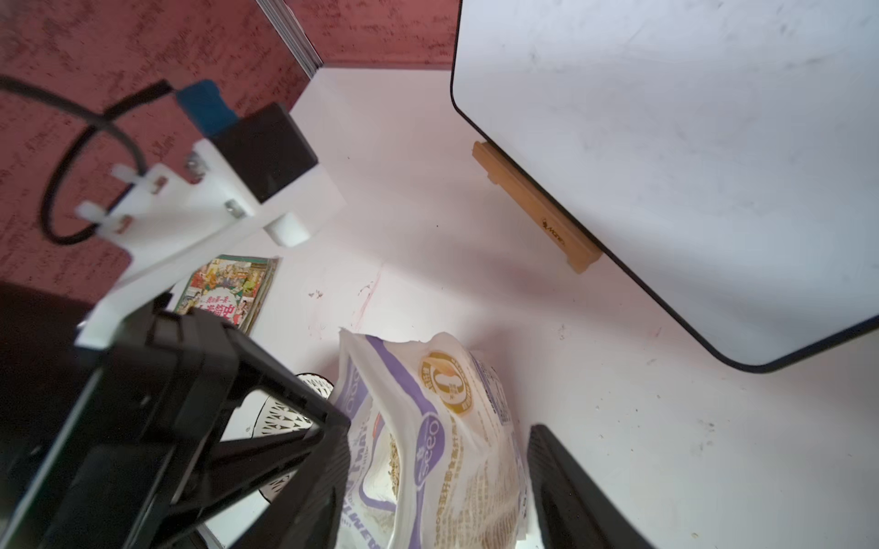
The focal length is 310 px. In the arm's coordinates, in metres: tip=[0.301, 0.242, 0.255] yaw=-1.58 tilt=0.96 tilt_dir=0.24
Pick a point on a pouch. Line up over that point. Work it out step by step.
Pouch: at (457, 395)
Going straight down, the gripper lands at: (495, 439)
Error right in the image ≈ -0.018 m
Error up in the image ≈ 0.023 m
Image right, in the arm's axes = (cos(yaw), sin(yaw)) = (cos(-1.58), sin(-1.58)) = (-0.009, -1.000)
Image up, in the arm's axes = (-sin(yaw), cos(yaw)) = (1.000, -0.009)
Move = error right × image right + error up × image up = -0.018 × (-0.009, -1.000) + 0.023 × (1.000, -0.009) = (0.023, 0.018) m
New position = tip + move = (0.301, 0.242) + (0.023, 0.018) = (0.324, 0.260) m
Distance to move = √(0.023² + 0.018²) = 0.029 m
Lined up before moving (within 0.02 m)? 0.029 ≥ 0.02, so no
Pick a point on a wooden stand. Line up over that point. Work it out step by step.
Wooden stand: at (532, 204)
Going straight down, the gripper lands at: (495, 439)
Error right in the image ≈ 0.045 m
Error up in the image ≈ 0.209 m
Image right, in the arm's axes = (cos(yaw), sin(yaw)) = (cos(-1.58), sin(-1.58)) = (-0.009, -1.000)
Image up, in the arm's axes = (-sin(yaw), cos(yaw)) = (1.000, -0.009)
Move = error right × image right + error up × image up = 0.045 × (-0.009, -1.000) + 0.209 × (1.000, -0.009) = (0.209, -0.047) m
New position = tip + move = (0.301, 0.242) + (0.209, -0.047) = (0.510, 0.195) m
Distance to move = √(0.209² + (-0.047)²) = 0.214 m
Lined up before moving (within 0.02 m)? 0.214 ≥ 0.02, so no
